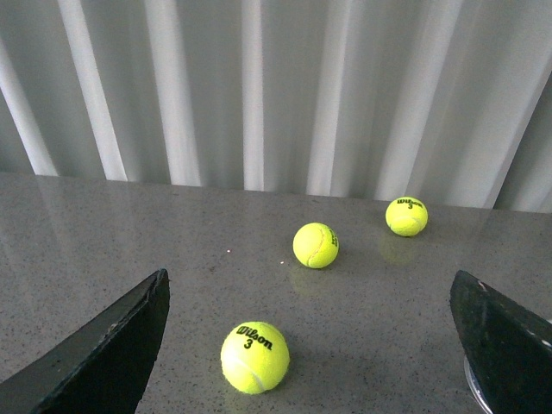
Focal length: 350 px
Query: Which is closer to where the photo was taken from, the spot at 78,385 or the spot at 62,293?
Result: spot at 78,385
Query: the depth at the spot at 443,227 (m)?
Result: 0.640
Query: So how far away from us is the spot at 540,197 in this picture (m)?
Result: 0.691
Query: How far is the spot at 253,279 from where the picture was taken (m)?
Result: 0.488
Query: Depth to the spot at 360,357, please. Answer in m.
Result: 0.387
